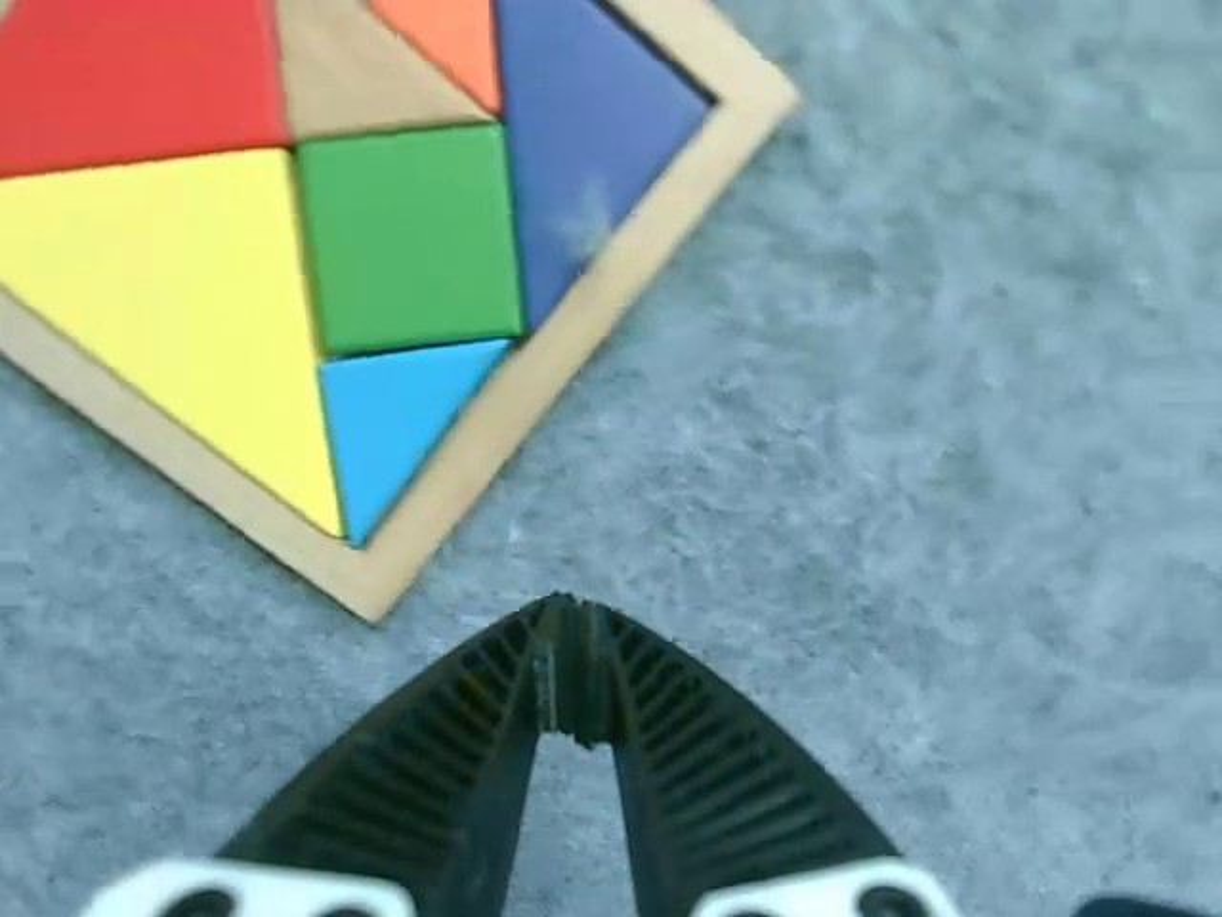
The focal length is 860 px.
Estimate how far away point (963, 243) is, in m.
0.156
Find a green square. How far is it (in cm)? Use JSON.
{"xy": [405, 211], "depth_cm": 14.7}
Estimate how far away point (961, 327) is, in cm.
15.8
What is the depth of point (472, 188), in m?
0.147
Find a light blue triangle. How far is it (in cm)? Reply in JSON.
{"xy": [392, 405], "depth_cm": 15.5}
